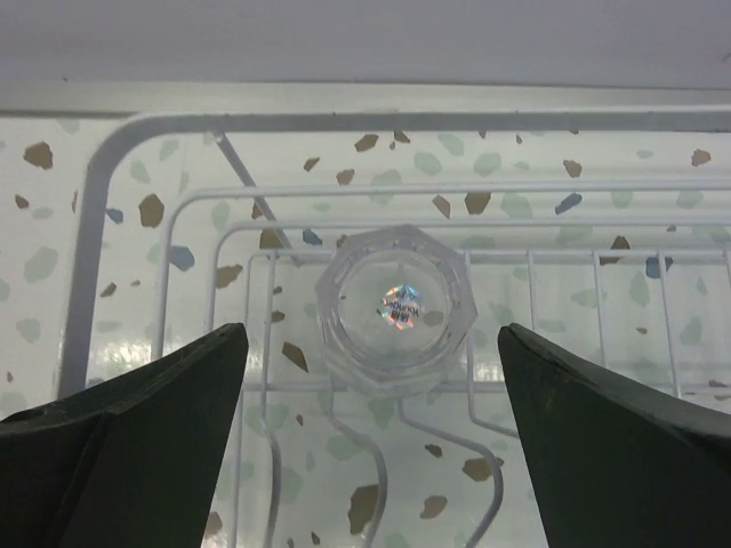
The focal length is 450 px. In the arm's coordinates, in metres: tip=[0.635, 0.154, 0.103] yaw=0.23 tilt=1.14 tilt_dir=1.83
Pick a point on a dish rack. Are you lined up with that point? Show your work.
Dish rack: at (529, 271)
Where the gripper would land if lowered vertically: (370, 334)
Error right in the picture ≈ 0.075 m
Error up in the picture ≈ 0.042 m
Picture right, in the arm's axes = (cos(yaw), sin(yaw)) = (cos(0.23), sin(0.23)) = (0.974, 0.228)
Picture up, in the arm's axes = (-sin(yaw), cos(yaw)) = (-0.228, 0.974)
Move = error right · picture right + error up · picture up = 0.075 · (0.974, 0.228) + 0.042 · (-0.228, 0.974) = (0.063, 0.058) m
Goal = tip + move = (0.635, 0.154) + (0.063, 0.058) = (0.698, 0.212) m
Distance to move = √(0.063² + 0.058²) = 0.086 m
Lined up (within 0.02 m)? 0.086 ≥ 0.02, so no
